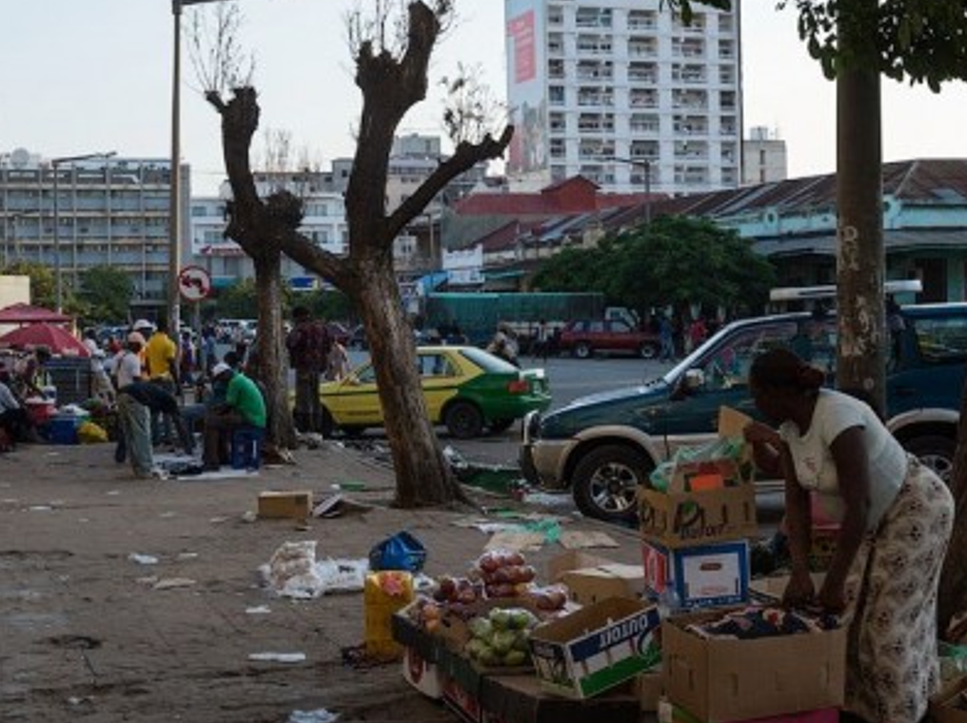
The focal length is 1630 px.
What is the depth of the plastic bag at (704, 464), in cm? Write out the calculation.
Endpoints: (649, 478), (746, 466)
Real size ≈ 39.3 cm
Size in the image = √((746 - 649)² + (478 - 466)²) = 98 px
Distance from the camera = focal length × real size / size in the image = 1630 × 39.3 / 98 = 653.7 cm
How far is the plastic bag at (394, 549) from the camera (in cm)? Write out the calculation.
Endpoints: (367, 556), (427, 556)
Real size ≈ 36.1 cm
Size in the image = 427 - 367 = 60 px
Distance from the camera = focal length × real size / size in the image = 1630 × 36.1 / 60 = 980.7 cm
